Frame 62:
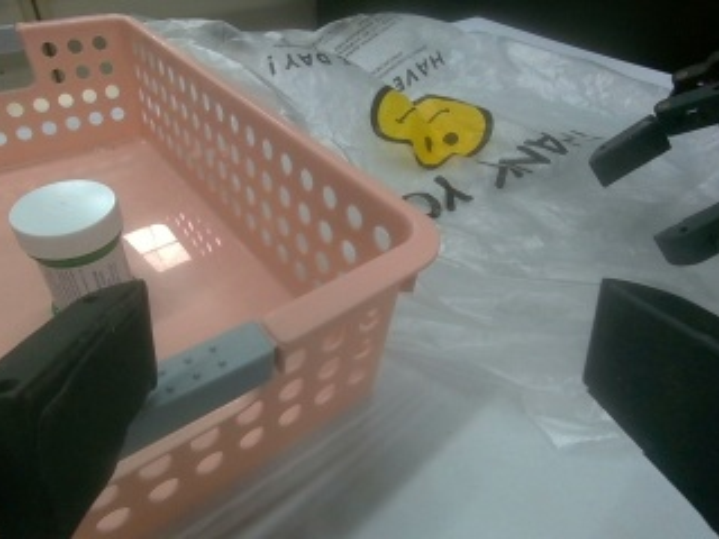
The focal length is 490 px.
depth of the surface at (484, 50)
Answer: 47.5 centimeters
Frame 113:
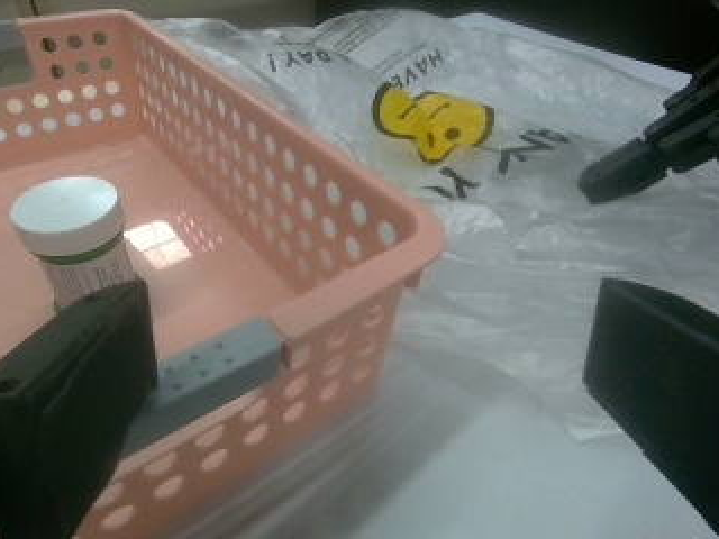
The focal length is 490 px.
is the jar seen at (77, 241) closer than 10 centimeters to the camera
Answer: no
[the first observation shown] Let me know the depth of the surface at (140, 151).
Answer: 32.9 centimeters
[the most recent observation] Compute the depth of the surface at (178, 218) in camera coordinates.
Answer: 27.4 centimeters
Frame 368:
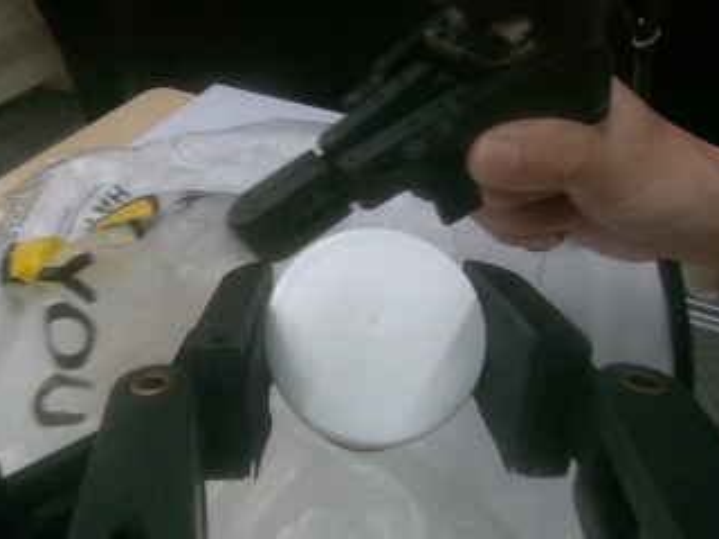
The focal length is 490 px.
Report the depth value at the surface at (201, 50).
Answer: 127.3 centimeters
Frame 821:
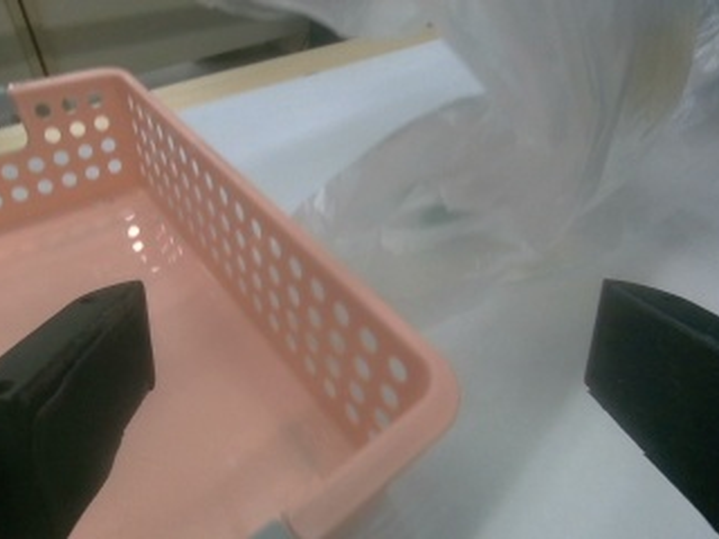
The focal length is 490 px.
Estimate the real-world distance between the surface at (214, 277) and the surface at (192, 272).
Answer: 1.5 centimeters
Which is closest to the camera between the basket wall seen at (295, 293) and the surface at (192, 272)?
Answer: the basket wall seen at (295, 293)
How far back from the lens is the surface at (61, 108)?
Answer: 28.2 centimeters
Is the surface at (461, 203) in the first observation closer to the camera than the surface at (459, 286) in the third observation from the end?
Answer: no
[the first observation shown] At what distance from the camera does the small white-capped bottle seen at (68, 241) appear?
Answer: 17.7 centimeters
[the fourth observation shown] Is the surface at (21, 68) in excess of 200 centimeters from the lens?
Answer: no
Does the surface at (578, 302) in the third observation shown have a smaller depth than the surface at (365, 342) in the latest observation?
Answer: no
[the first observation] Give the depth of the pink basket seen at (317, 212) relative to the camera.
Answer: 19.5 centimeters
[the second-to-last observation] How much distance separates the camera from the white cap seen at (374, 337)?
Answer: 7.9 centimeters
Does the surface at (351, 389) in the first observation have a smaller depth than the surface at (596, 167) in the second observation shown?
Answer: yes
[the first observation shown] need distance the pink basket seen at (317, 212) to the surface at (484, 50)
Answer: 36.2 centimeters
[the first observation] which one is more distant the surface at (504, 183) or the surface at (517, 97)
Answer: the surface at (517, 97)
